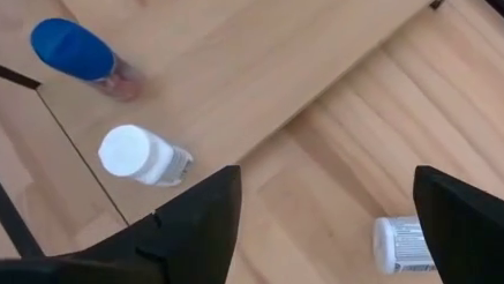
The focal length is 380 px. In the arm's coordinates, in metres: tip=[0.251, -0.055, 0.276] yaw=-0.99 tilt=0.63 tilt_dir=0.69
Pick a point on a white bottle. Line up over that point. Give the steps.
White bottle: pixel (404, 244)
Going straight down, the gripper lands at: (330, 207)
Gap right in the picture ≈ 0.064 m
Gap up in the picture ≈ -0.032 m
Picture right, in the arm's axes = (cos(yaw), sin(yaw)) = (cos(-0.99), sin(-0.99)) = (0.549, -0.836)
Picture up, in the arm's axes = (-sin(yaw), cos(yaw)) = (0.836, 0.549)
Move = gap right × picture right + gap up × picture up = 0.064 × (0.549, -0.836) + (-0.032) × (0.836, 0.549) = (0.008, -0.071) m
Target = tip + move = (0.251, -0.055) + (0.008, -0.071) = (0.259, -0.126) m
Distance to move = √(0.008² + (-0.071)²) = 0.071 m
Lined up to begin with (within 0.02 m)? 0.071 ≥ 0.02, so no
